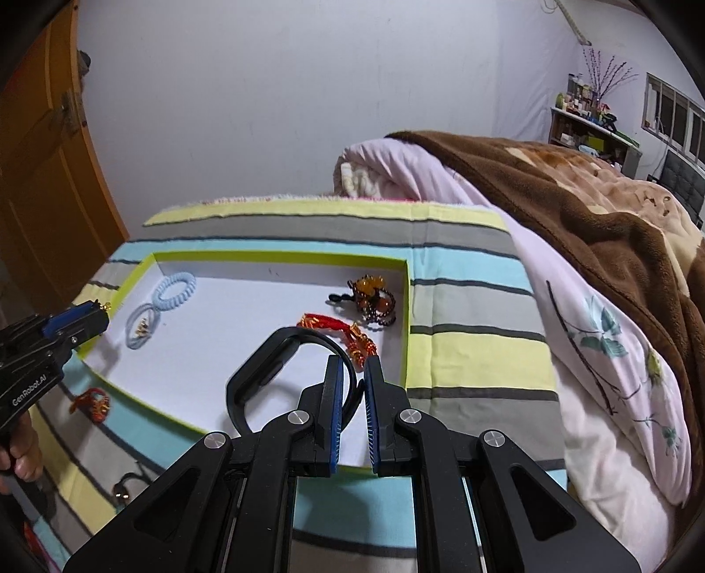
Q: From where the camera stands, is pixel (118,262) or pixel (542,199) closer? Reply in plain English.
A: pixel (118,262)
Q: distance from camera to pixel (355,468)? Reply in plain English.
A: 11.2 cm or so.
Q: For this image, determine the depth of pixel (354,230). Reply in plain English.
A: Looks like 29.6 cm.
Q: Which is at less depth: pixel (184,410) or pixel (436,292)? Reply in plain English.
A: Pixel (184,410) is nearer the lens.
